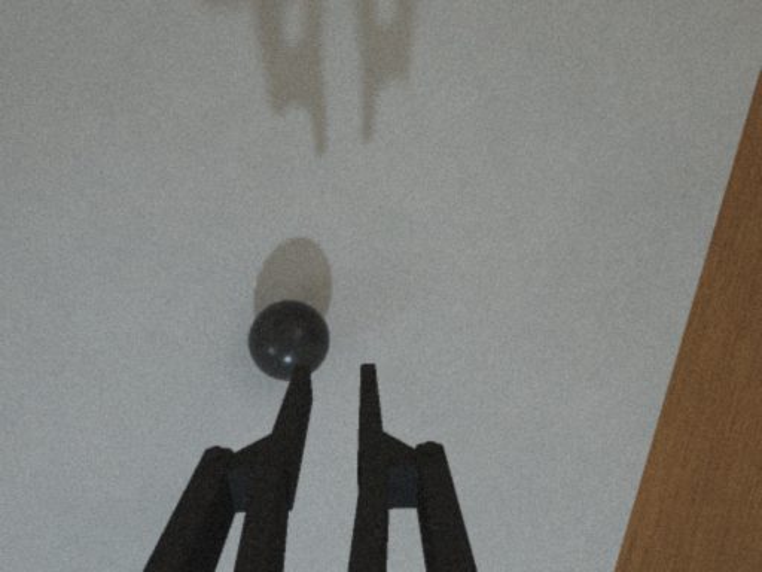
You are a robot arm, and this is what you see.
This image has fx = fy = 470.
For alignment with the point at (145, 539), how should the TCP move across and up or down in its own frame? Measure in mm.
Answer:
Left: 107 mm, down: 120 mm
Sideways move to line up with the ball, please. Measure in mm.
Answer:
Left: 28 mm
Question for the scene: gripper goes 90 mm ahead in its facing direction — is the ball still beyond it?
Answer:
No
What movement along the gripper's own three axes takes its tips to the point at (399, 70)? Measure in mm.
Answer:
Right: 31 mm, up: 106 mm, forward: 176 mm
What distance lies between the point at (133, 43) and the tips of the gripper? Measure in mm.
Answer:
209 mm
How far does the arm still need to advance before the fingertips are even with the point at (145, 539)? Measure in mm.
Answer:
31 mm
